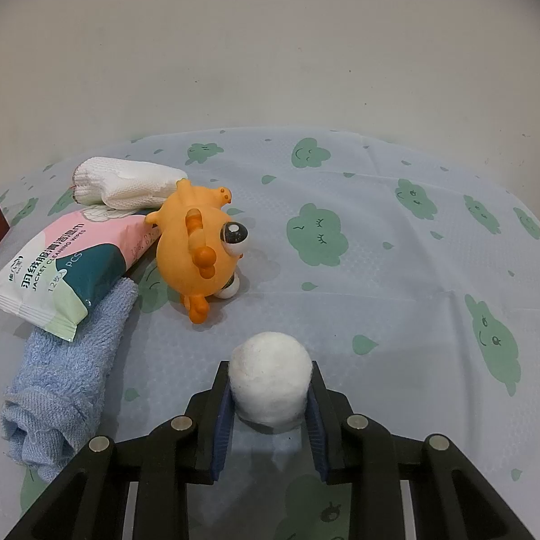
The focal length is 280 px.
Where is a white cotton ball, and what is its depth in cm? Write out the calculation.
Position in the image: (269, 368)
Endpoints: (228, 371), (308, 386)
Size in the image = sqrt((308 - 228)^2 + (386 - 371)^2) = 81 px
True size: about 2.9 cm
Distance from the camera = focal length * true size / size in the image = 280 * 2.9 / 81 = 10.0 cm
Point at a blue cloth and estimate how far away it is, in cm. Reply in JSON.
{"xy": [51, 411], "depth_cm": 6.9}
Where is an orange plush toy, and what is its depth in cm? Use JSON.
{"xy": [201, 245], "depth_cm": 11.3}
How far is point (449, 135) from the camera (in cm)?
27.1
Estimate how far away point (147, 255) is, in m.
0.179
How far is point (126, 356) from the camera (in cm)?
13.1
